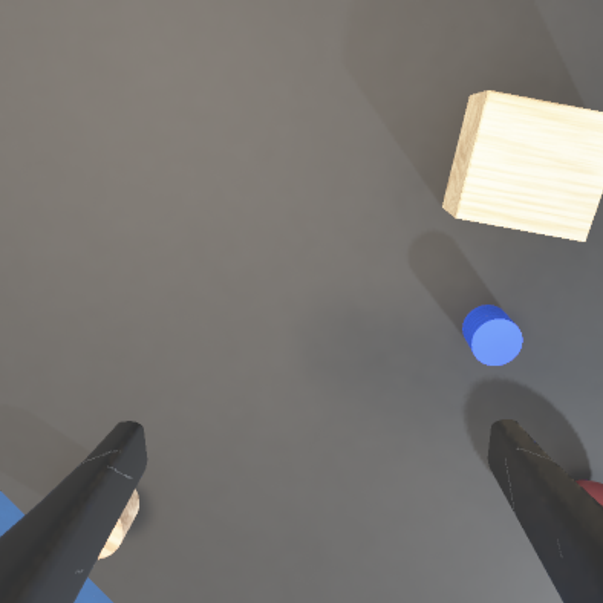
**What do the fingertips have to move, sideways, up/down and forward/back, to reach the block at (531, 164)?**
To touch the block at (531, 164), the robot must shift its gripper 70 mm right, 53 mm up and 93 mm forward.

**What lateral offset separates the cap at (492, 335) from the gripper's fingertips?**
Taken left-right from the claw, the cap at (492, 335) is located 68 mm right.

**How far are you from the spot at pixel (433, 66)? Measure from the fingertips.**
From the fingertips, the distance to the spot at pixel (433, 66) comes to 157 mm.

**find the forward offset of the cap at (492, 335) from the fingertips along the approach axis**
Moving straight along its axis, the tool tip reaches the level of the cap at (492, 335) after 106 mm.

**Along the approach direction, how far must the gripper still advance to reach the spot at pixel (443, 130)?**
The fingertips would draw level with the spot at pixel (443, 130) after a forward move of 125 mm.

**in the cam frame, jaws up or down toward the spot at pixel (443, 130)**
Going by the hand-eye camera, the hand must shift toward the spot at pixel (443, 130) up.

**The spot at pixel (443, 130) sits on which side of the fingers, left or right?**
The side of the gripper that the spot at pixel (443, 130) is on is the right.

